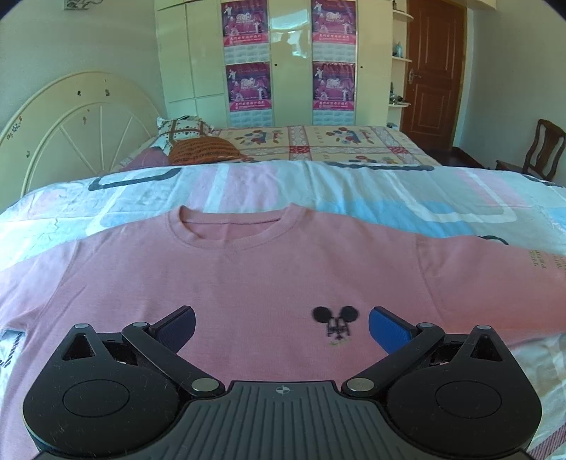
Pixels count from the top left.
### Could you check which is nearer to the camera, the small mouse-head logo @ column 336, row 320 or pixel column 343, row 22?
small mouse-head logo @ column 336, row 320

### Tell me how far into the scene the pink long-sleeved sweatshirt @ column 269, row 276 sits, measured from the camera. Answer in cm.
29.6

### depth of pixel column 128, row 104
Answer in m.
1.415

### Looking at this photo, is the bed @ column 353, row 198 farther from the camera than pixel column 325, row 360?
yes

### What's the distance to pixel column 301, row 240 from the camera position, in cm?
33.8

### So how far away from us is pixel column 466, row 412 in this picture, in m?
0.042

